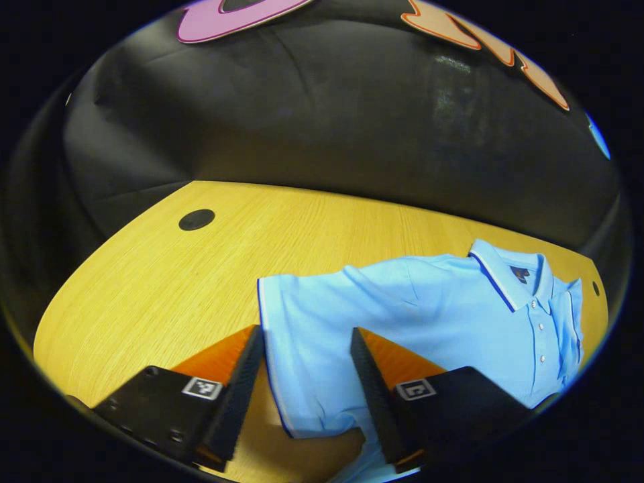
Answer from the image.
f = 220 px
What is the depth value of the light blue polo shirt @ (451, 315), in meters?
0.145 m

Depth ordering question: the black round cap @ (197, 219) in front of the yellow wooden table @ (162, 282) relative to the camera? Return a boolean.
false

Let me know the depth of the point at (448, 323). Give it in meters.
0.140 m

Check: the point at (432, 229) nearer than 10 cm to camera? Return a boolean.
false

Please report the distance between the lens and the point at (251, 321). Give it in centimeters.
13.8 cm

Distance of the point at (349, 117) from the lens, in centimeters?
22.1 cm

